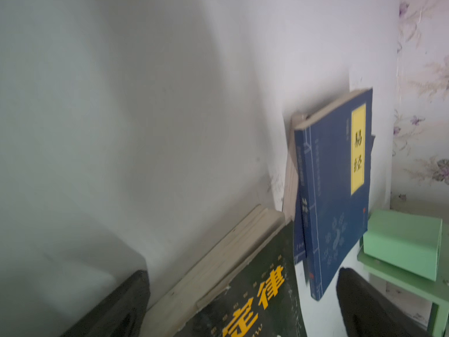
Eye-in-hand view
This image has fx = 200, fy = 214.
[INFO] in-plane offset from the tool axis to the navy book at pixel x=332, y=136: right: 8 cm and up: 3 cm
